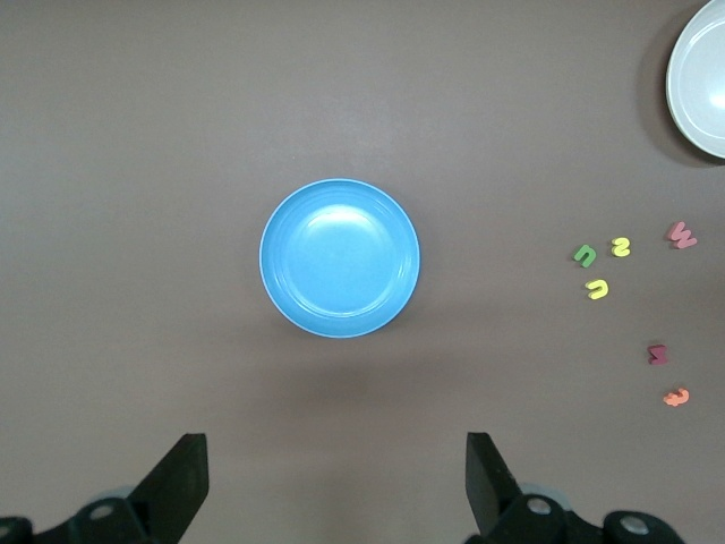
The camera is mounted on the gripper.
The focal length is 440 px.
**The point at [119, 441] — depth?
A: 87.0 cm
B: 127.1 cm
C: 59.5 cm**
C: 59.5 cm

**What's the camera's distance to the blue plate located at [340, 257]?
A: 23.6 cm
B: 55.8 cm
C: 36.3 cm**
B: 55.8 cm

**Could you estimate how far the cream-white plate located at [701, 79] is from the camera?
A: 16.1 cm
B: 52.6 cm
C: 29.1 cm**
B: 52.6 cm

**What's the depth of the point at [506, 215] in this frame?
A: 55.8 cm
B: 28.6 cm**
A: 55.8 cm

**Depth estimate for the point at [54, 232], please.
A: 104.0 cm
B: 15.7 cm
C: 55.4 cm
D: 29.5 cm**
C: 55.4 cm

**quick q: the point at [684, 91] under 100 cm from the cam?
A: No
B: Yes**
B: Yes

**please estimate depth for the point at [693, 60]
A: 52.3 cm
B: 26.2 cm
C: 13.2 cm**
A: 52.3 cm

**How far off is the point at [667, 268] from whoever took this picture?
A: 35.5 cm
B: 57.0 cm**
B: 57.0 cm

